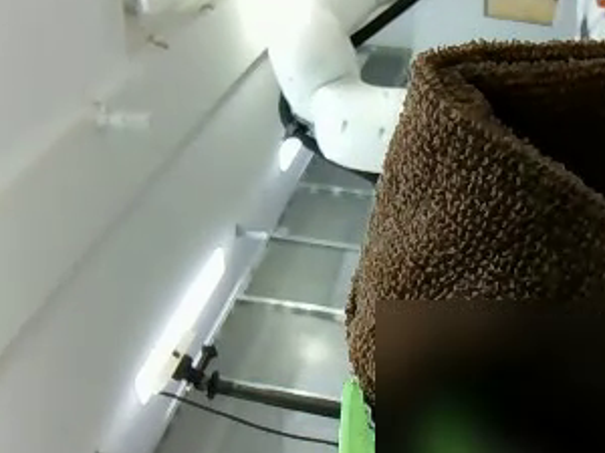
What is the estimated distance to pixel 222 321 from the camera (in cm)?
406.4

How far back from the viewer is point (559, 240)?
0.336 ft

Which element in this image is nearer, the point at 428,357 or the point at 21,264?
the point at 428,357

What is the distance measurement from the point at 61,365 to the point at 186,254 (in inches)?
42.93

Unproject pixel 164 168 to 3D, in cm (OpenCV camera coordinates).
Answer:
(-63.9, -26.5, 333.6)

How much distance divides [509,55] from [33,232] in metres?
2.521

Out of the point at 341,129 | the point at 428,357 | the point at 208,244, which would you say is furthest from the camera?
the point at 208,244

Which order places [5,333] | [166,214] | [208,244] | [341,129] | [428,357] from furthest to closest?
1. [208,244]
2. [166,214]
3. [5,333]
4. [341,129]
5. [428,357]

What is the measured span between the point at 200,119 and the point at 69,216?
114.1 centimetres

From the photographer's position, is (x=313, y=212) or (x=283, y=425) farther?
(x=313, y=212)

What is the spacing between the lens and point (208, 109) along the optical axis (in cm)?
369.1

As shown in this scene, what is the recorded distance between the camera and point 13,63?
7.267 feet

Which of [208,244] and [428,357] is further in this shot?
[208,244]

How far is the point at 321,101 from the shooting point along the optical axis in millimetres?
936

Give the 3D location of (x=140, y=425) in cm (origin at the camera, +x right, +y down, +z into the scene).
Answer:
(-78.5, 95.1, 336.9)

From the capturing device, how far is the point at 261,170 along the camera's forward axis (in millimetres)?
4492

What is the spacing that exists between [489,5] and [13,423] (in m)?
2.637

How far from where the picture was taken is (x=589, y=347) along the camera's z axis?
0.307ft

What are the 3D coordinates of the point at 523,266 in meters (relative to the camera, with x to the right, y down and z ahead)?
(0.033, 0.006, 0.106)

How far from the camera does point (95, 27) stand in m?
2.623

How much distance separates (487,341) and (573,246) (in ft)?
0.063

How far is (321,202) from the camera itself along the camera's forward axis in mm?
4983

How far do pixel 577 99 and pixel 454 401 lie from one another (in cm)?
5.1
